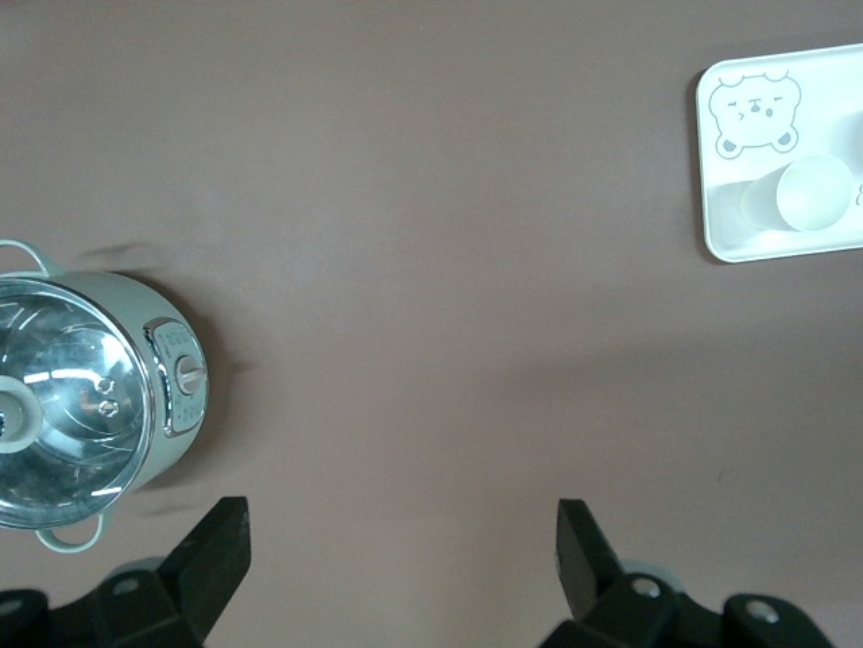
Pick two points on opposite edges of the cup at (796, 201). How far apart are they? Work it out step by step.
True size ~ 6.7 cm
Opposite edges: (796, 161), (796, 230)
Size in the image = 230 - 161 = 69 px
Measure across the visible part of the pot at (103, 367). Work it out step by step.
True size ~ 26.3 cm
Opposite edges: (103, 273), (103, 532)
Size in the image = 532 - 273 = 259 px
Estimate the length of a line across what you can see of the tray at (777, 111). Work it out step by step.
True size ~ 22.3 cm
Opposite edges: (777, 55), (791, 256)
Size in the image = sqrt((791 - 777)**2 + (256 - 55)**2) = 201 px
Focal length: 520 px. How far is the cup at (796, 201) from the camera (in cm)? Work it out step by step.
Distance from the camera = focal length * true size / size in the image = 520 * 6.7 / 69 = 50.5 cm
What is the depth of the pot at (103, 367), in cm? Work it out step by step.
Distance from the camera = focal length * true size / size in the image = 520 * 26.3 / 259 = 52.8 cm
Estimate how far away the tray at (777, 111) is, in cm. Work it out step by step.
Distance from the camera = focal length * true size / size in the image = 520 * 22.3 / 201 = 57.7 cm
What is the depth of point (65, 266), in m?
0.606
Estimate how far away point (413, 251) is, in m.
0.603
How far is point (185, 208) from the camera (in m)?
0.599
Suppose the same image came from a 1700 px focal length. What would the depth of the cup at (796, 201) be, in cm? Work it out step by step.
Distance from the camera = focal length * true size / size in the image = 1700 * 6.7 / 69 = 165.1 cm
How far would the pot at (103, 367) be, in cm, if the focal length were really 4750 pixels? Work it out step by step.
Distance from the camera = focal length * true size / size in the image = 4750 * 26.3 / 259 = 482.3 cm
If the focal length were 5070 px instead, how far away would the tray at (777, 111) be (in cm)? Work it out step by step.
Distance from the camera = focal length * true size / size in the image = 5070 * 22.3 / 201 = 562.5 cm
